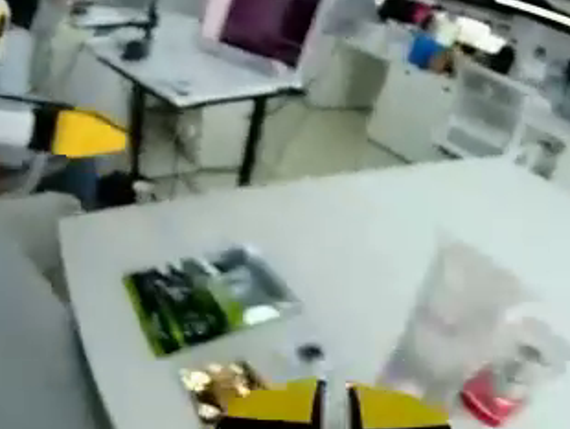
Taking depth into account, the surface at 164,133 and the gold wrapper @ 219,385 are 2.19 meters apart.
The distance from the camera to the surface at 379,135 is 3.14 meters.
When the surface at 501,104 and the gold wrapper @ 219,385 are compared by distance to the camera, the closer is the gold wrapper @ 219,385.
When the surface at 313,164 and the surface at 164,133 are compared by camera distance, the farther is the surface at 313,164.
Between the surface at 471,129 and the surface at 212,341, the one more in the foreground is the surface at 212,341.
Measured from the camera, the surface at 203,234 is 0.48 meters away.
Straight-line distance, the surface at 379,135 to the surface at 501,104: 1.42 meters.
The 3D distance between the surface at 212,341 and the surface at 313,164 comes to 2.38 meters.
